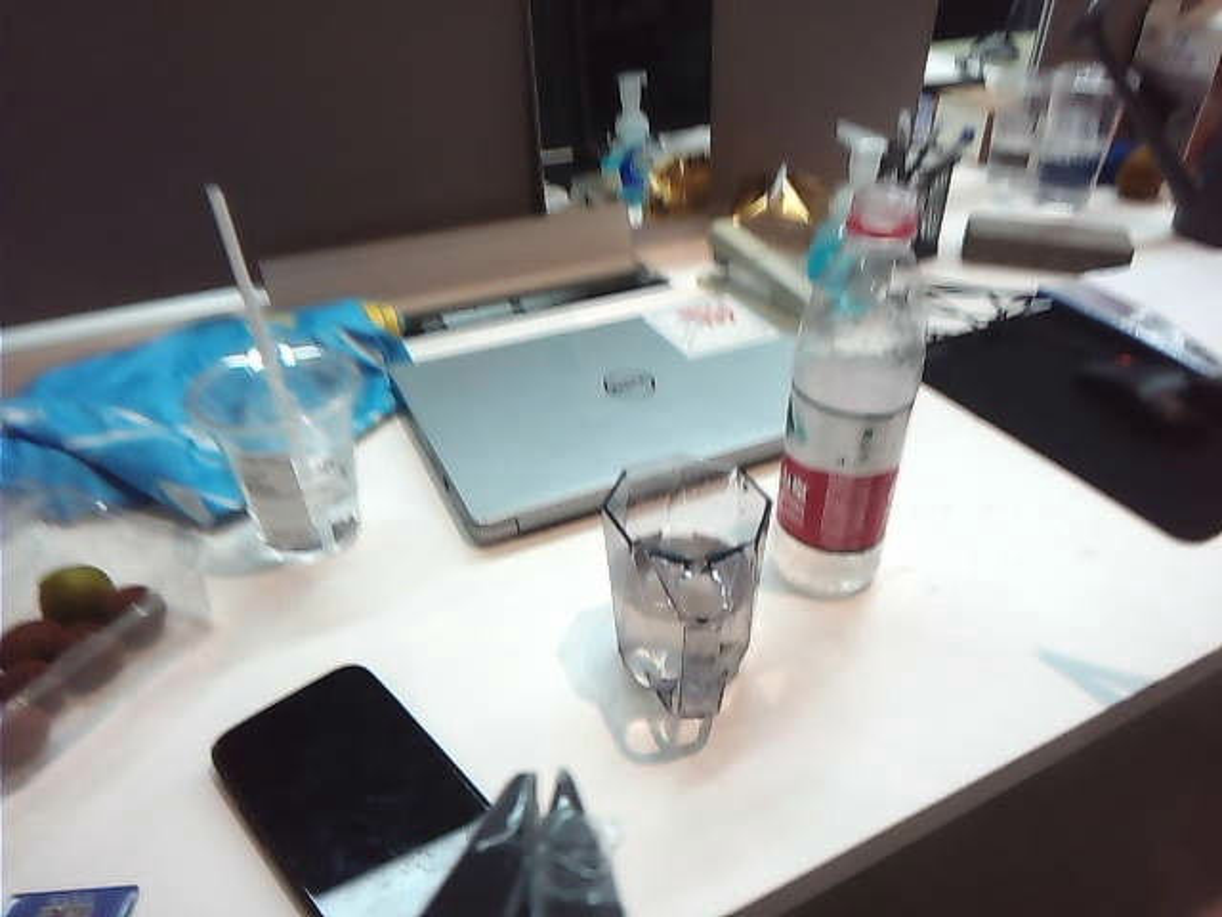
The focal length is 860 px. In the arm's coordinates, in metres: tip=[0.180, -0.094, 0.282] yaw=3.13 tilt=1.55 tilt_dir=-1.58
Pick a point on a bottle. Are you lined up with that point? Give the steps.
Bottle: pixel (844, 409)
Where the gripper would land if lowered straight down: below the image
Error right in the image ≈ 0.109 m
Error up in the image ≈ 0.324 m
Image right, in the arm's axes = (cos(yaw), sin(yaw)) = (cos(3.13), sin(3.13)) = (-1.000, 0.012)
Image up, in the arm's axes = (-sin(yaw), cos(yaw)) = (-0.012, -1.000)
Move = error right × image right + error up × image up = 0.109 × (-1.000, 0.012) + 0.324 × (-0.012, -1.000) = (-0.113, -0.323) m
Goal = tip + move = (0.180, -0.094) + (-0.113, -0.323) = (0.067, -0.417) m
Distance to move = √((-0.113)² + (-0.323)²) = 0.342 m
Lined up (within 0.02 m)? 0.342 ≥ 0.02, so no
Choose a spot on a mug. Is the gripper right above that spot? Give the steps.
Mug: pixel (686, 595)
Where the gripper would land if lowered straight down: below the image
Error right in the image ≈ 0.026 m
Error up in the image ≈ 0.231 m
Image right, in the arm's axes = (cos(yaw), sin(yaw)) = (cos(3.13), sin(3.13)) = (-1.000, 0.012)
Image up, in the arm's axes = (-sin(yaw), cos(yaw)) = (-0.012, -1.000)
Move = error right × image right + error up × image up = 0.026 × (-1.000, 0.012) + 0.231 × (-0.012, -1.000) = (-0.029, -0.231) m
Goal = tip + move = (0.180, -0.094) + (-0.029, -0.231) = (0.151, -0.325) m
Distance to move = √((-0.029)² + (-0.231)²) = 0.233 m
Lined up (within 0.02 m)? 0.233 ≥ 0.02, so no
